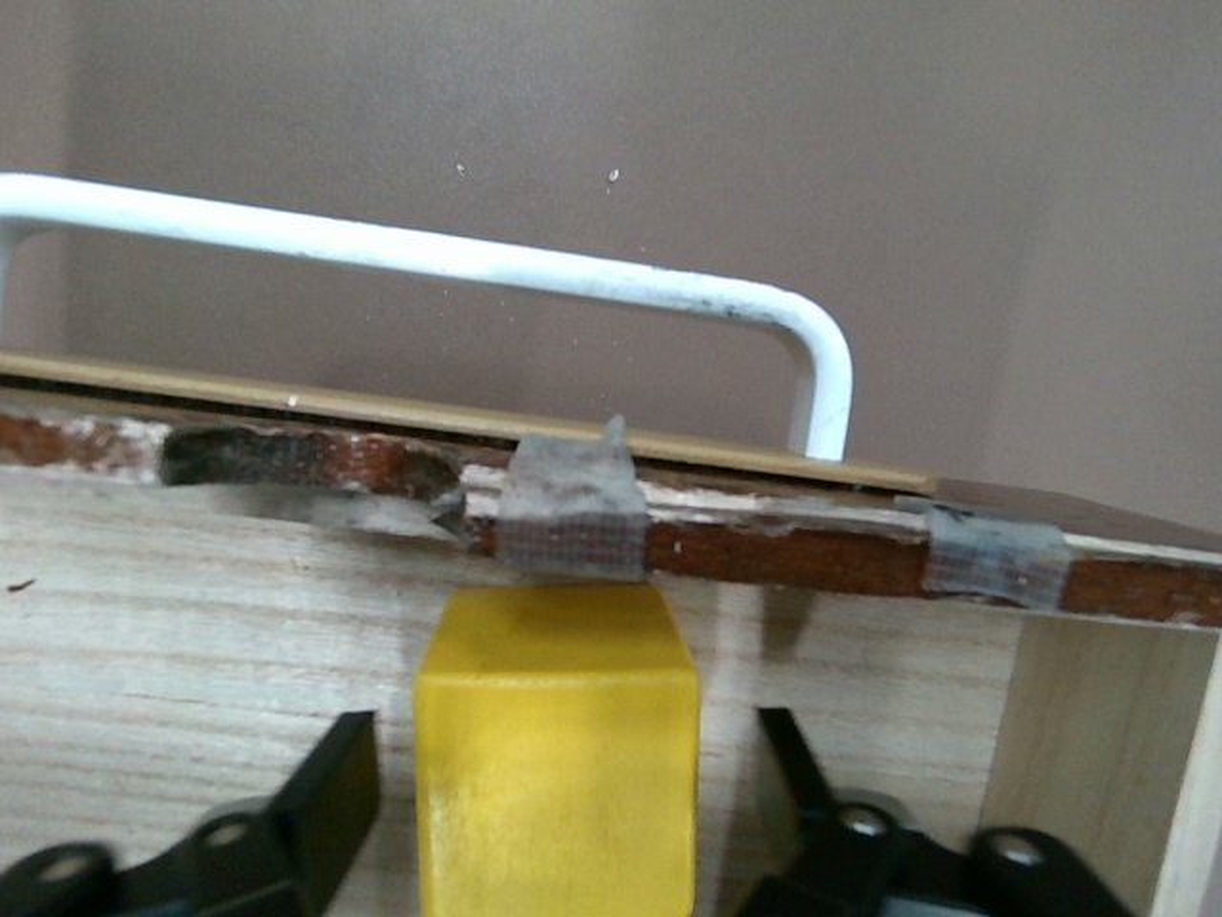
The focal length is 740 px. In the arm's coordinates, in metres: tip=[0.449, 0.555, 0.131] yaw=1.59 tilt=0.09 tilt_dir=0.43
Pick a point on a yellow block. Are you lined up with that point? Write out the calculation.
Yellow block: pixel (552, 738)
Spot straight below the gripper: (567, 730)
Offset right in the image ≈ -0.002 m
Offset up in the image ≈ 0.022 m
Image right, in the arm's axes = (cos(yaw), sin(yaw)) = (cos(1.59), sin(1.59)) = (-0.019, 1.000)
Image up, in the arm's axes = (-sin(yaw), cos(yaw)) = (-1.000, -0.019)
Move = offset right × image right + offset up × image up = -0.002 × (-0.019, 1.000) + 0.022 × (-1.000, -0.019) = (-0.022, -0.002) m
Goal = tip + move = (0.449, 0.555) + (-0.022, -0.002) = (0.427, 0.553) m
Distance to move = √((-0.022)² + (-0.002)²) = 0.022 m
Lined up (within 0.02 m)? 0.022 ≥ 0.02, so no
